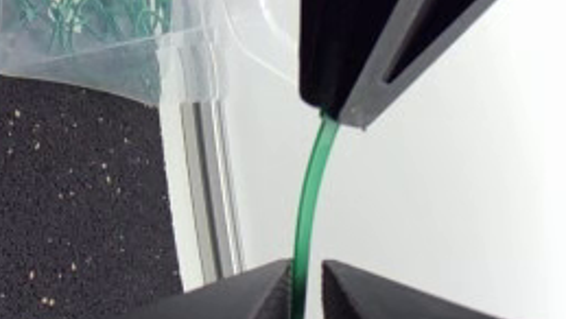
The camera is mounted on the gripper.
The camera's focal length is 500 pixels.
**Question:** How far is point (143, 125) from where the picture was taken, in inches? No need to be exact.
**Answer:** 17 in from the camera.

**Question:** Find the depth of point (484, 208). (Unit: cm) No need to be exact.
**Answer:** 52 cm from the camera.

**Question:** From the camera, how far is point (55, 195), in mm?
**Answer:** Looks like 305 mm.

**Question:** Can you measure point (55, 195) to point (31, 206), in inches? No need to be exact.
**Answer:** Around 1 in, point to point.

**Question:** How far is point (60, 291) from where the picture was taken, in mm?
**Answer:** Estimated at 292 mm.

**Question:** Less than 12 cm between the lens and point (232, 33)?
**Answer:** Nope.

